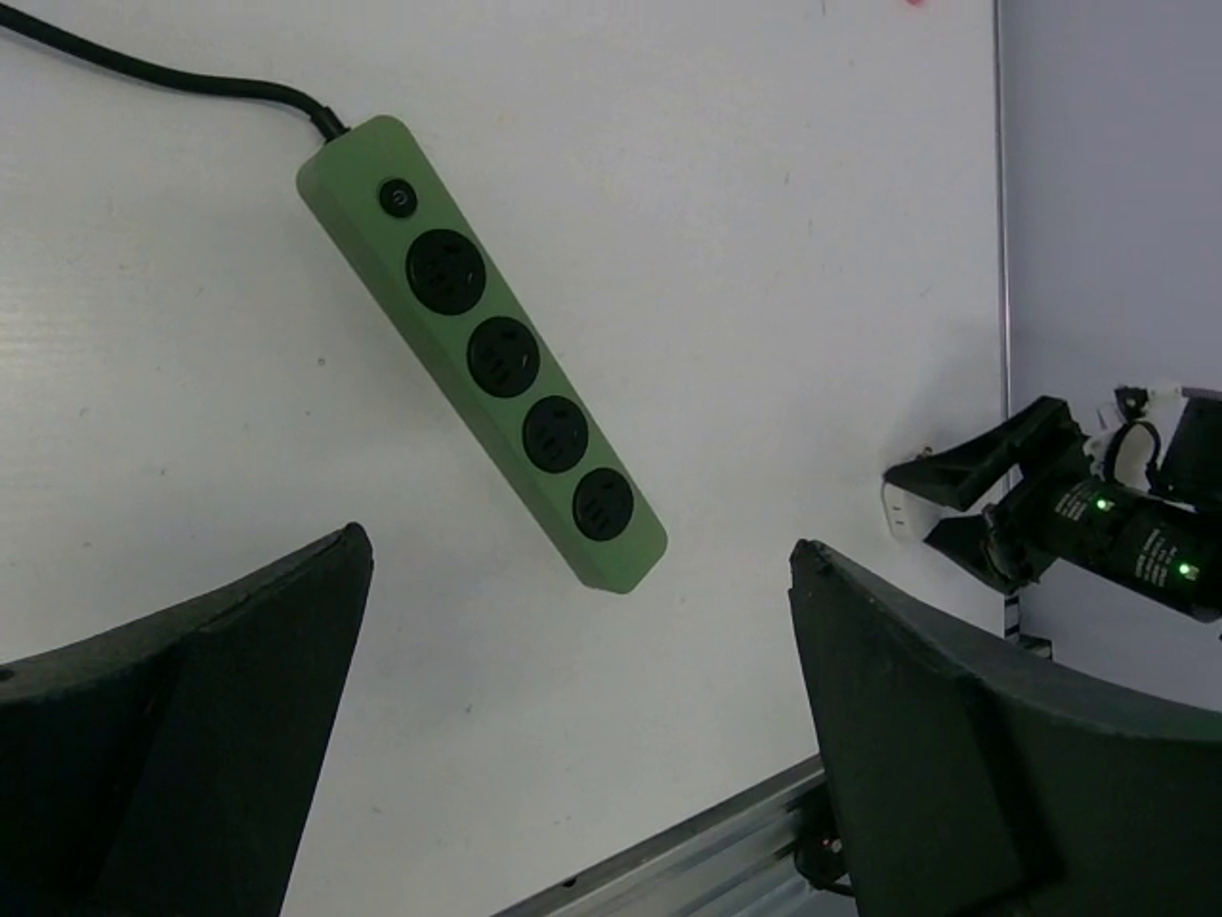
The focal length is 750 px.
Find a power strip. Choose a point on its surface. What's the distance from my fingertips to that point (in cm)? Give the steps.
Where the fingertips would meet: pixel (578, 552), depth ≈ 14.9 cm
Power strip: pixel (371, 186), depth ≈ 30.2 cm
Forward = object depth − fingertip depth = 30.2 − 14.9 = 15.3 cm
Right of the fingertips ≈ -9.0 cm
Down from the fingertips ≈ -13.0 cm
Total distance = √(forward² + right² + down²) = √(15.3² + (-9.0)² + (-13.0)²) = 22.0 cm
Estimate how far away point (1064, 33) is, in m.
0.677
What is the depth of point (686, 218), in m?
0.442
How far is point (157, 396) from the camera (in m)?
0.283
